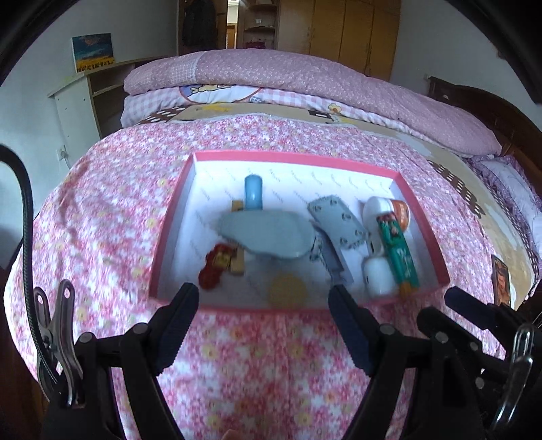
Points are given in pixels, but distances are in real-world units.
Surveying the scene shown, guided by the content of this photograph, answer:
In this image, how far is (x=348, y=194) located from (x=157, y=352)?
0.827 ft

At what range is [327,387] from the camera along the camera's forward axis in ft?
0.404

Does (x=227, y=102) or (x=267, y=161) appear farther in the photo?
(x=227, y=102)

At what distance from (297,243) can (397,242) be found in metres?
0.095

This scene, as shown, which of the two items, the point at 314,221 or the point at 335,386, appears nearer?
the point at 335,386

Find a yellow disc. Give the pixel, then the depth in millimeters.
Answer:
[286,288], 158 millimeters

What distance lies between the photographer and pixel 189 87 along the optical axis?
1.783 feet

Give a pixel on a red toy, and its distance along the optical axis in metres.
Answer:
[217,264], 0.162 metres

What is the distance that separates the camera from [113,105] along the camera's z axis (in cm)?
88.9

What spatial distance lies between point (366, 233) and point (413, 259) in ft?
0.240

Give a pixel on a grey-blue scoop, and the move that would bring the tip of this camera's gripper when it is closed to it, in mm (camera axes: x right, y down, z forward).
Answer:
[268,234], offset (5, -33, 30)

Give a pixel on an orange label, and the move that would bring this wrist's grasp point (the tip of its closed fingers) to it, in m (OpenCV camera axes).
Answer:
(401, 214), offset (0.145, -0.052, 0.050)

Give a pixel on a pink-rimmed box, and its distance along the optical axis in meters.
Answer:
(298, 157), 0.237 meters

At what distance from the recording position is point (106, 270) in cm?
14.5

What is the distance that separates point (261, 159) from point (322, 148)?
17.5cm

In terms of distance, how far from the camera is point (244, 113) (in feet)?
1.677

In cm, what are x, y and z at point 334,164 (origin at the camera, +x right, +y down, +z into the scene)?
(9.1, -8.5, 24.2)

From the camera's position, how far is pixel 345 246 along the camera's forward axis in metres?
0.194

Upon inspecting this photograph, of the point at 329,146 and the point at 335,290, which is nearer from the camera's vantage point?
the point at 335,290

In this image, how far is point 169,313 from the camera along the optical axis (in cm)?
8.1

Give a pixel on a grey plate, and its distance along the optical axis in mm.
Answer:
[339, 220], 210 mm

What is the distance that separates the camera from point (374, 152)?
0.375 meters

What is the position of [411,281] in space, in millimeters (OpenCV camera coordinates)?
(131, 43, 145)
